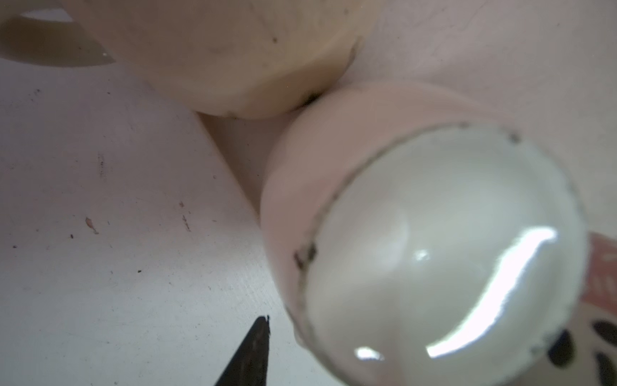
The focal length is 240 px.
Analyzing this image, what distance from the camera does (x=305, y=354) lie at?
0.561ft

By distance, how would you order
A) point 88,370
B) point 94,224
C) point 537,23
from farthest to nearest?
point 88,370, point 94,224, point 537,23

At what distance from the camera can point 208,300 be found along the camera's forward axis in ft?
0.519

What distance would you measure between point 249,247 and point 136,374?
123 millimetres

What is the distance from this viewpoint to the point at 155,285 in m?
0.154

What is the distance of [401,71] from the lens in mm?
126

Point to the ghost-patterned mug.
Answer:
[597,339]

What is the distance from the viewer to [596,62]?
0.128 meters

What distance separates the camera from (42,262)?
0.148 m

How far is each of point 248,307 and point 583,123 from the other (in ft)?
0.741

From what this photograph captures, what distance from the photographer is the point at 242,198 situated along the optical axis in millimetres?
143

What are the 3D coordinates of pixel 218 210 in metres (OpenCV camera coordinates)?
(-0.054, 0.010, 0.144)

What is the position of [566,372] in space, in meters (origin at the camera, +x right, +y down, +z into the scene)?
(0.060, 0.039, 0.055)

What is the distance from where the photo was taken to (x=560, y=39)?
12.5cm

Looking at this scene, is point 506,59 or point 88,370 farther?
point 88,370

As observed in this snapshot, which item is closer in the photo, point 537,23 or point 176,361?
point 537,23

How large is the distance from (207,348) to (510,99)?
0.236m
